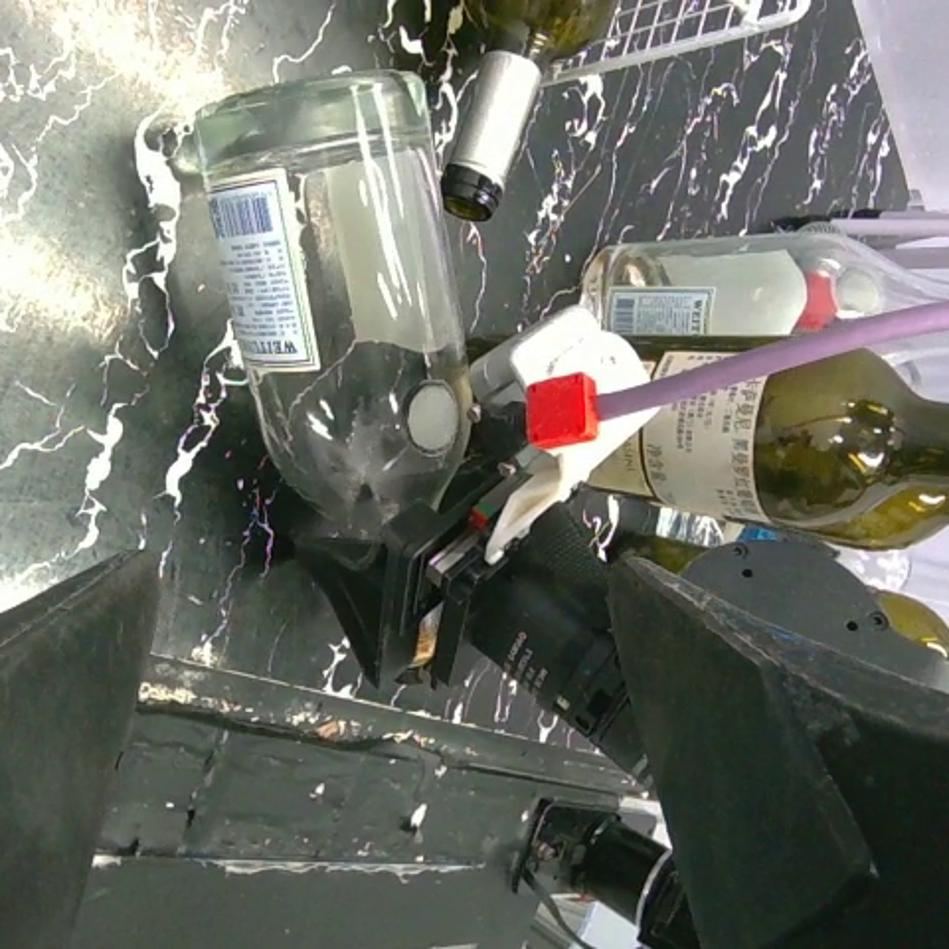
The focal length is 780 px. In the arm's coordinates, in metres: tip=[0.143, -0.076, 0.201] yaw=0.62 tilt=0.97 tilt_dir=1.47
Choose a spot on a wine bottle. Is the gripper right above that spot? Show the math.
Wine bottle: at (532, 34)
Spot straight below the gripper: (32, 451)
Offset right in the picture ≈ 0.205 m
Offset up in the picture ≈ 0.174 m
Picture right, in the arm's axes = (cos(yaw), sin(yaw)) = (cos(0.62), sin(0.62)) = (0.814, 0.581)
Picture up, in the arm's axes = (-sin(yaw), cos(yaw)) = (-0.581, 0.814)
Move = offset right * picture right + offset up * picture up = 0.205 * (0.814, 0.581) + 0.174 * (-0.581, 0.814) = (0.066, 0.261) m
Goal = tip + move = (0.143, -0.076) + (0.066, 0.261) = (0.209, 0.185) m
Length of the move = sqrt(0.066^2 + 0.261^2) = 0.269 m
Lined up (within 0.02 m)? 0.269 >= 0.02, so no
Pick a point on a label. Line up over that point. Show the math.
Label: at (256, 236)
Spot straight below the gripper: (32, 451)
Offset right in the picture ≈ 0.037 m
Offset up in the picture ≈ 0.073 m
Picture right, in the arm's axes = (cos(yaw), sin(yaw)) = (cos(0.62), sin(0.62)) = (0.814, 0.581)
Picture up, in the arm's axes = (-sin(yaw), cos(yaw)) = (-0.581, 0.814)
Move = offset right * picture right + offset up * picture up = 0.037 * (0.814, 0.581) + 0.073 * (-0.581, 0.814) = (-0.012, 0.081) m
Goal = tip + move = (0.143, -0.076) + (-0.012, 0.081) = (0.131, 0.005) m
Length of the move = sqrt((-0.012)^2 + 0.081^2) = 0.082 m
Already lined up (within 0.02 m)? 0.082 >= 0.02, so no
